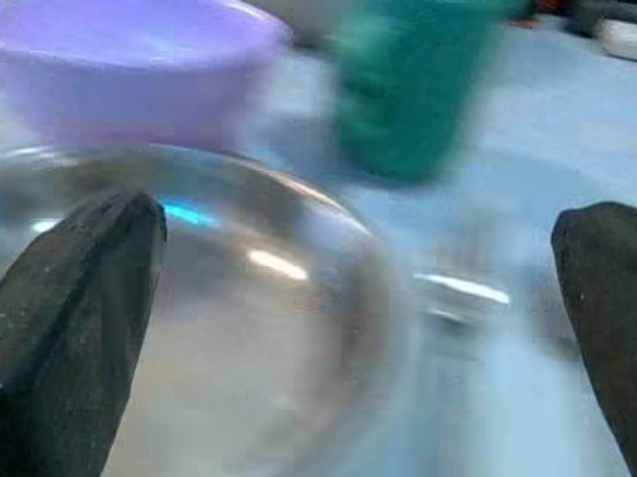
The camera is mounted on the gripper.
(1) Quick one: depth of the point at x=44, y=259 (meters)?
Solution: 0.072
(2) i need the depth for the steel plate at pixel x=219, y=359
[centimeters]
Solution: 19.8
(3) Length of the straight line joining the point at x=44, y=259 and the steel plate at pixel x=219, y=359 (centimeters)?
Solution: 13.1
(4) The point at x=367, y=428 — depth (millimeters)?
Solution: 184
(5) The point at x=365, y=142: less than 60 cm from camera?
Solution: Yes
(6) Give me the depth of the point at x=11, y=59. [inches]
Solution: 9.2
